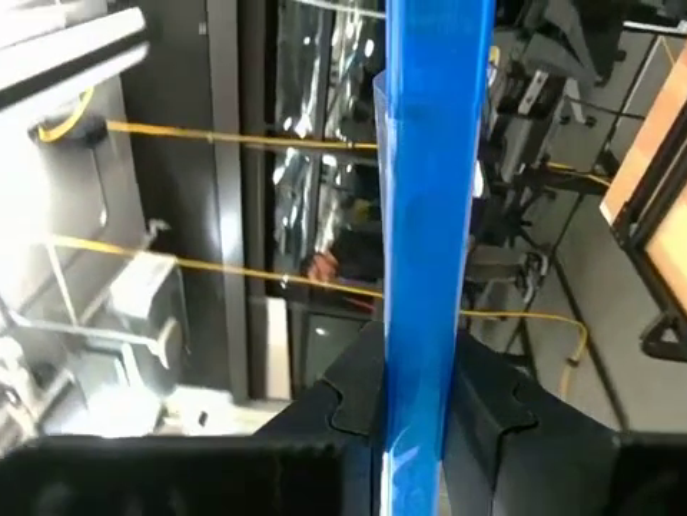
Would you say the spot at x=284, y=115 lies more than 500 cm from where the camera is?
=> Nope.
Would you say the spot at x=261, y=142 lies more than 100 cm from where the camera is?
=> Yep.
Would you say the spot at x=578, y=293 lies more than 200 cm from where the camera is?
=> Yep.
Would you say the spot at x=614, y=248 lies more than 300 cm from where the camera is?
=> Nope.
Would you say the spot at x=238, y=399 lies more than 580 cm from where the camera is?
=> Nope.
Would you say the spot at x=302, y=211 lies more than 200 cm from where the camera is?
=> Yep.
